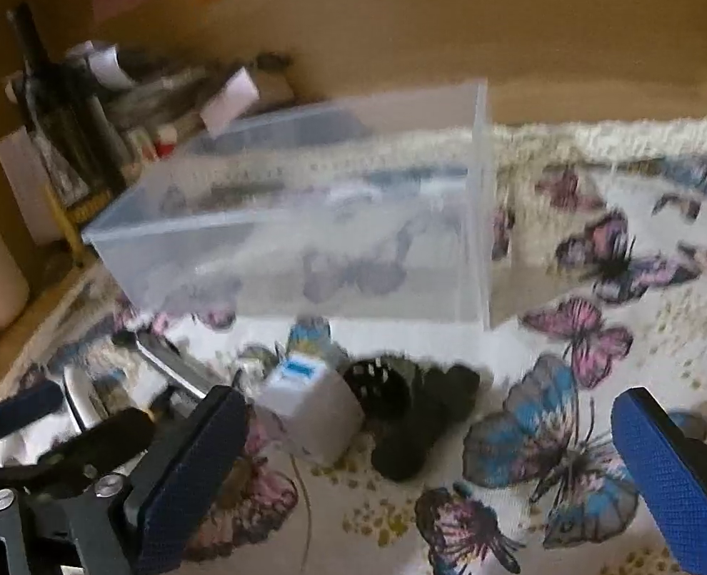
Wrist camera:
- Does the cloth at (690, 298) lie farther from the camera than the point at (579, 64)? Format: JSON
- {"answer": false}
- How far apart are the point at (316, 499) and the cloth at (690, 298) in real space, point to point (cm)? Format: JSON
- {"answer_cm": 20}
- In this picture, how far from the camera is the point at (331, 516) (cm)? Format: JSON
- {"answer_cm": 16}
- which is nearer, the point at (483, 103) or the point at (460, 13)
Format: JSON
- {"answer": "point at (483, 103)"}
